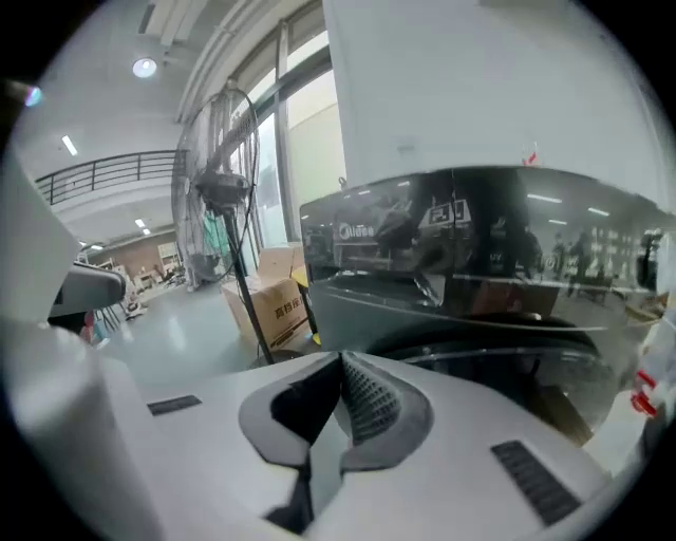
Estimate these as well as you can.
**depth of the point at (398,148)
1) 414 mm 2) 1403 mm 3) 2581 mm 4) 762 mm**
4)

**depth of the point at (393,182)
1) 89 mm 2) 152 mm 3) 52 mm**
2)

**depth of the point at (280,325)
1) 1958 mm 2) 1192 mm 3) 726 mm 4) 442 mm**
2)

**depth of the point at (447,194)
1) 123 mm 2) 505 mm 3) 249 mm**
1)

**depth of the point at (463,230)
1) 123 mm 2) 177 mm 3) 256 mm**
1)

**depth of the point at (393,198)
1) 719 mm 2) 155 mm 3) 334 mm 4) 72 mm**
2)

